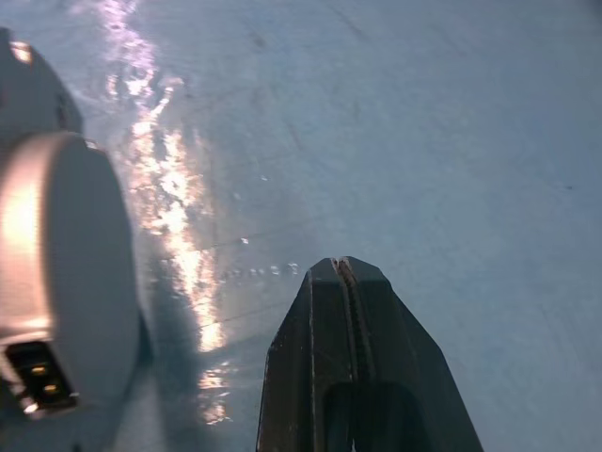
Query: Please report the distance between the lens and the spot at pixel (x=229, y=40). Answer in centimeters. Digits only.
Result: 23.3
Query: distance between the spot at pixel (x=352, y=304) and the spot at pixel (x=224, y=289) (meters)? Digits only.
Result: 0.111
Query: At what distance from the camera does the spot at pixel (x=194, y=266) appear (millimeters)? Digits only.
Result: 173
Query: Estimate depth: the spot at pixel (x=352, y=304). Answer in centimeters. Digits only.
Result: 7.1
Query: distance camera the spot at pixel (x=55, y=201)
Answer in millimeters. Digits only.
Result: 72
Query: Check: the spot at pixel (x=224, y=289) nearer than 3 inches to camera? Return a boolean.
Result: False
